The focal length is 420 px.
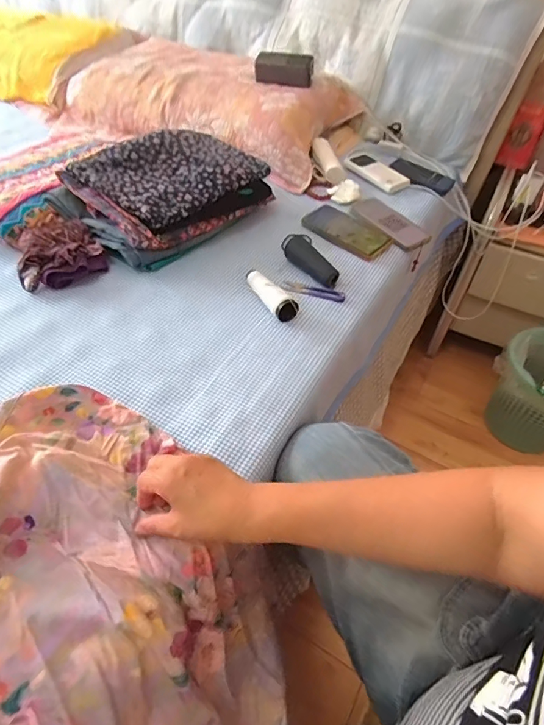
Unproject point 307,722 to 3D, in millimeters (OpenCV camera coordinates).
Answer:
(58, 597, 698)

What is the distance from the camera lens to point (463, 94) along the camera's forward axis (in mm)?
967

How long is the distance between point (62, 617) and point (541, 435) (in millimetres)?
1092

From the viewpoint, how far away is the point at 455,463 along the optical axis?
3.399 ft

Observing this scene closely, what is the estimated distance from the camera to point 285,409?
544 mm

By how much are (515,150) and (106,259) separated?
1.133 m

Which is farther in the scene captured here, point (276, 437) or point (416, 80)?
point (416, 80)

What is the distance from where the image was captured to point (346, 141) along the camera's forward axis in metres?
1.040

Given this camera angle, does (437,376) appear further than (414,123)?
Yes

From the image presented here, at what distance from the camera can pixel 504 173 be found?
3.996 ft

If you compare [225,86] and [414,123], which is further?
[414,123]

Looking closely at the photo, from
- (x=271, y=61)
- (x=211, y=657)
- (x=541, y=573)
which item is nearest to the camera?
(x=541, y=573)

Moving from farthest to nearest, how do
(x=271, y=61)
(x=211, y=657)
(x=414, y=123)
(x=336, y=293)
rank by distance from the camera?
1. (x=414, y=123)
2. (x=271, y=61)
3. (x=336, y=293)
4. (x=211, y=657)

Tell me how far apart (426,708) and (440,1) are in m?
1.272

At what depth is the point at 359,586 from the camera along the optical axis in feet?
1.421

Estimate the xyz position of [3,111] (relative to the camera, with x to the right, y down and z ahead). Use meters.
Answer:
(-0.682, -0.638, 1.069)

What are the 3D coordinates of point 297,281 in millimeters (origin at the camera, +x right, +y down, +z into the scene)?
(42, -136, 702)

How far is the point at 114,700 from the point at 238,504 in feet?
0.578

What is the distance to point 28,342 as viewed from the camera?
56.2 cm

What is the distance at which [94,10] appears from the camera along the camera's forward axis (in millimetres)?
1296

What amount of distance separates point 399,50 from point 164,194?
0.741 metres

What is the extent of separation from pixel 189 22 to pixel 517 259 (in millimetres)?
1095

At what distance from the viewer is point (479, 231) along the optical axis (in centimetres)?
100.6
